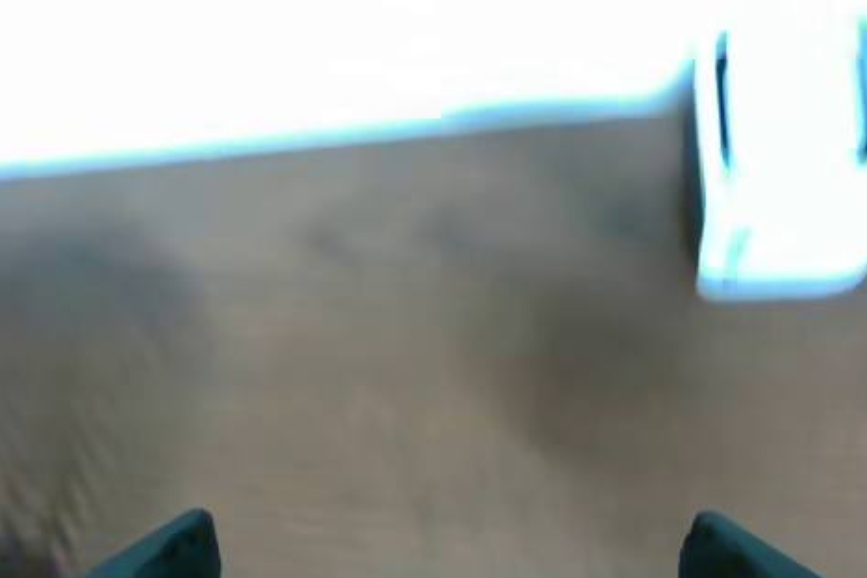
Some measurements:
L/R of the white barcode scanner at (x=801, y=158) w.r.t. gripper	Right
